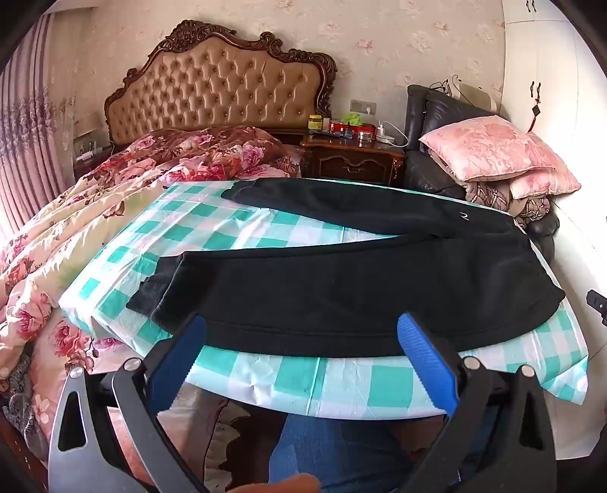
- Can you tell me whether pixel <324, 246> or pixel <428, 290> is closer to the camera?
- pixel <428, 290>
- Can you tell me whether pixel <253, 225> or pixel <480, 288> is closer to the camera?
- pixel <480, 288>
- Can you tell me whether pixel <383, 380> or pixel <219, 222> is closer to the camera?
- pixel <383, 380>
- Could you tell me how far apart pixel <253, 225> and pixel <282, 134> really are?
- 46.0 in
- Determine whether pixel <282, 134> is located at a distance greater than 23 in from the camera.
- yes
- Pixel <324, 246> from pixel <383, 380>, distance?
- 10.4 in
